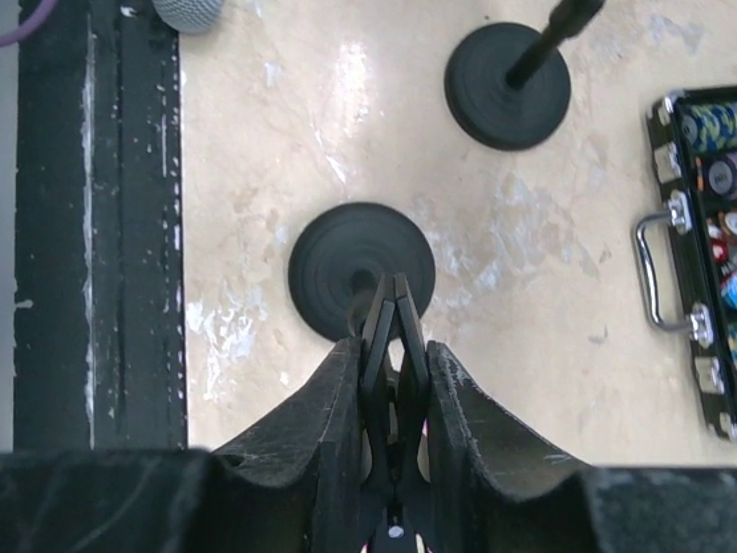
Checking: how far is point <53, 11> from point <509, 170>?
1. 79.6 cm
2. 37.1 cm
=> 2
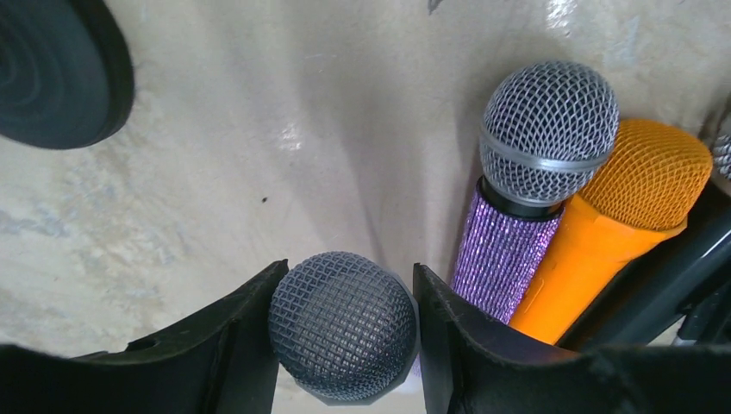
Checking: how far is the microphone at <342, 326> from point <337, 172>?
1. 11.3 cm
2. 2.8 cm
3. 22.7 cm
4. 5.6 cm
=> 1
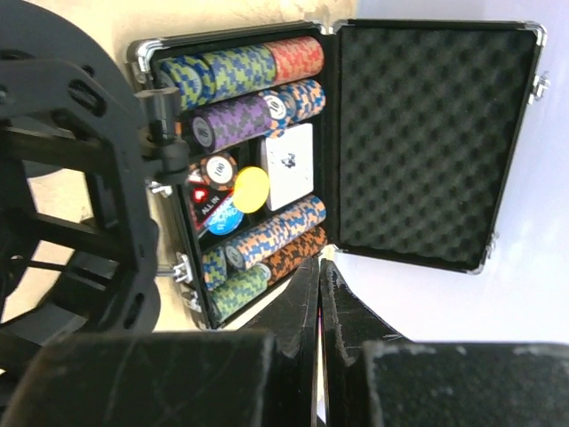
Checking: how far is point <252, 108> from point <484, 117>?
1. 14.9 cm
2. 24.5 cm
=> 2
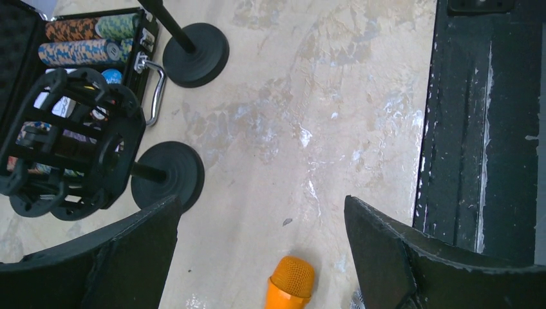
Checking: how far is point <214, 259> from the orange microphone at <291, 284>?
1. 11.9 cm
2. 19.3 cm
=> 1
